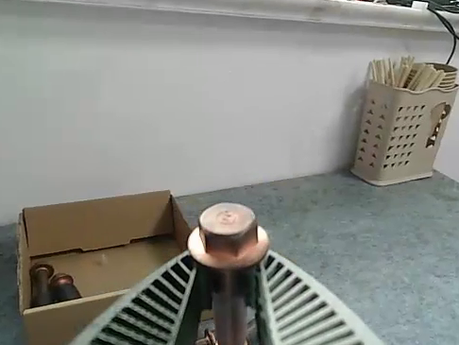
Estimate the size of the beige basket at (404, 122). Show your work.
Actual size ≈ 15.3 cm
Edge pixels: (394, 182), (411, 91)
Size in the image = √((411 - 394)² + (182 - 91)²) = 93 px
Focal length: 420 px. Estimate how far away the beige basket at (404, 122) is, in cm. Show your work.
Depth = focal length × actual size / size in the image = 420 × 15.3 / 93 = 69.1 cm
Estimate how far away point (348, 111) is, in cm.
68.3
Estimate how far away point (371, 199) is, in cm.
64.7
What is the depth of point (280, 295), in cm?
10.3
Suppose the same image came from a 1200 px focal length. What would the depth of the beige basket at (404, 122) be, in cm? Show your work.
Depth = focal length × actual size / size in the image = 1200 × 15.3 / 93 = 197.4 cm
